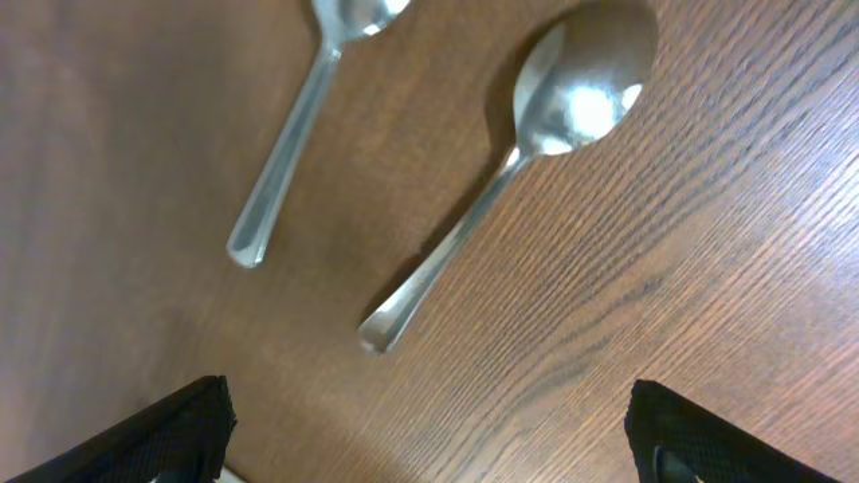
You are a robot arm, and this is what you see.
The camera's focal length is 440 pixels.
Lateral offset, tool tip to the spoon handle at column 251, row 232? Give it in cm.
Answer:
Approximately 9.1 centimeters to the left.
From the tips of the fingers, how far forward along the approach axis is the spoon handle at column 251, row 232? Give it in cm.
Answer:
The spoon handle at column 251, row 232: 13.5 centimeters.
